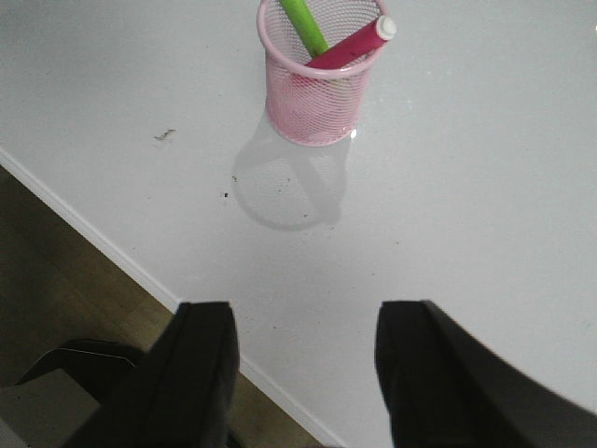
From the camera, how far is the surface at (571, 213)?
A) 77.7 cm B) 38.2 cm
B) 38.2 cm
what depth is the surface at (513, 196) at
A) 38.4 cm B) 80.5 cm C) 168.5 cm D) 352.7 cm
A) 38.4 cm
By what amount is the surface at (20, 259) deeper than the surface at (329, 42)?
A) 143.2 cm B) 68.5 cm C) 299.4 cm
B) 68.5 cm
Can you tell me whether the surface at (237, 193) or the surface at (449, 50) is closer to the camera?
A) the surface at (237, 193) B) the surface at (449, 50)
A) the surface at (237, 193)
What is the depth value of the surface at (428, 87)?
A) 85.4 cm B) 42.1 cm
B) 42.1 cm
